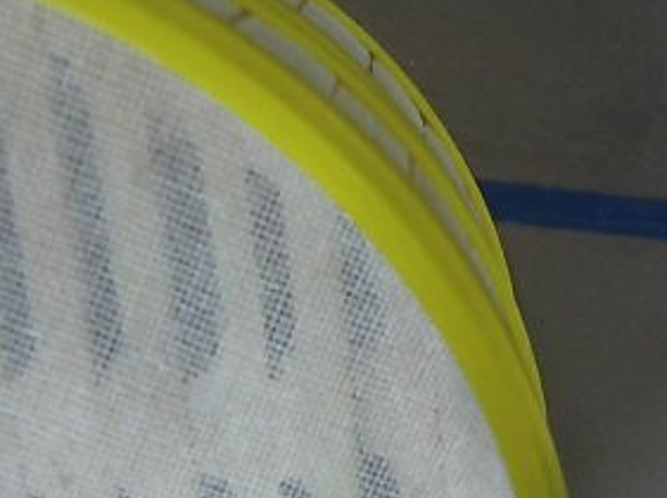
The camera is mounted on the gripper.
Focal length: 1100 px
what depth is pixel (440, 461) at
Answer in millimetres. A rough figure will do. 191mm
Is pixel (307, 160) less than 400mm out from the lens? yes
What's the distance to pixel (449, 55) from the camera position? Answer in millimetres. A rough figure will do. 253mm
Distance of pixel (492, 117) from the lens? Answer in millimetres. A rough figure will do. 256mm
What's the depth to pixel (134, 214)? Answer in millimetres. A rough figure will do. 187mm
